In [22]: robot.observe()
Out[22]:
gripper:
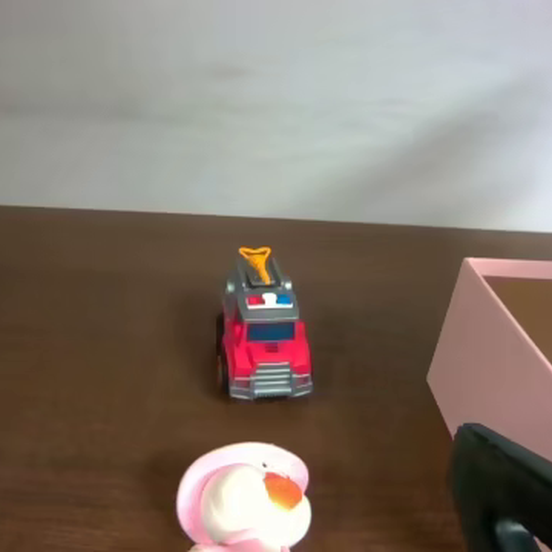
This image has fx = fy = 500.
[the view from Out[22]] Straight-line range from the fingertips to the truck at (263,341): 24.2 centimeters.
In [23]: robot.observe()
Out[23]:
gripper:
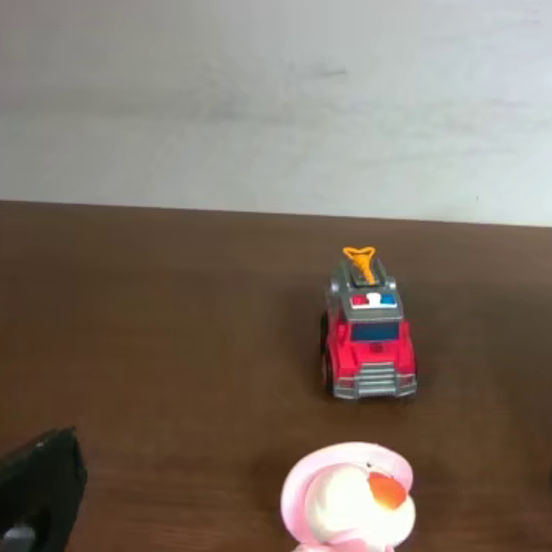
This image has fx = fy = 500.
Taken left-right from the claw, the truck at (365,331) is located 2.9 centimeters right.
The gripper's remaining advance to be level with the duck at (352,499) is 8.9 centimeters.
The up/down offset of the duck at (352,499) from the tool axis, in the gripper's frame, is 11.9 centimeters down.
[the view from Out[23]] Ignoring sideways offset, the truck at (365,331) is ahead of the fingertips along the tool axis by 21.1 centimeters.
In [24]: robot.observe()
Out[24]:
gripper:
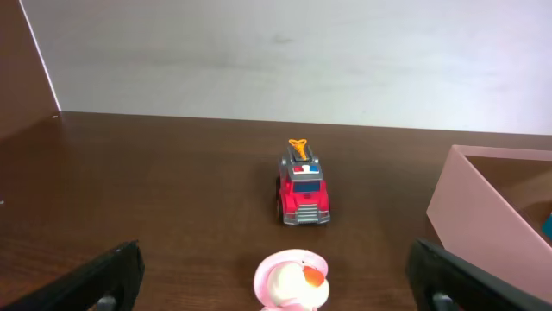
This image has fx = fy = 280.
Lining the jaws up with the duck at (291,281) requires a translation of 1.3 centimeters right and 11.9 centimeters down.
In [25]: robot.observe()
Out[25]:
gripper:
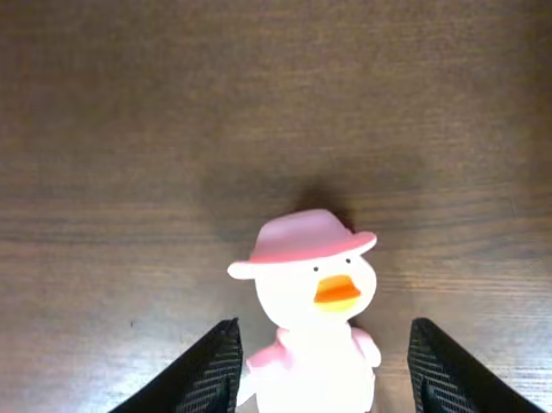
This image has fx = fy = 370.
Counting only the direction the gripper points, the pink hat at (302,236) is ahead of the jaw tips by 6.6 centimeters.
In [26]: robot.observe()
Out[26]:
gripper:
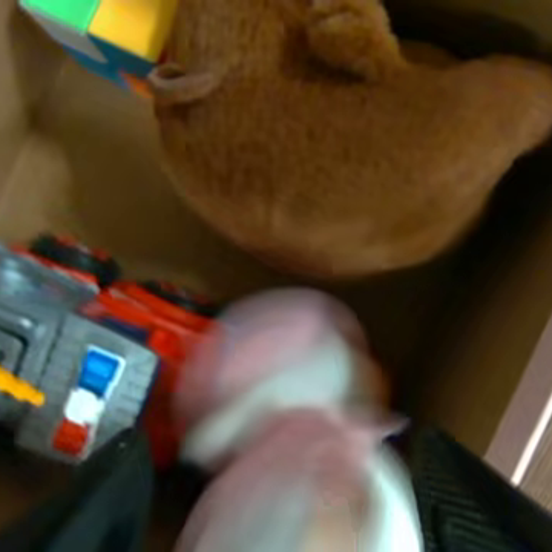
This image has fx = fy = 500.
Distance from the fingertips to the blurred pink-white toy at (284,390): 4.7 centimeters.
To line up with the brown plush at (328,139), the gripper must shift right.
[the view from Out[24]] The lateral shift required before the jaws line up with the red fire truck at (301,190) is 2.9 centimeters right.
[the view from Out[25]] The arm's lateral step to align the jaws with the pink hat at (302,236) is 1.0 centimeters left.
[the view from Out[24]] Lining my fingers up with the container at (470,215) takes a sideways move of 19.0 centimeters right.
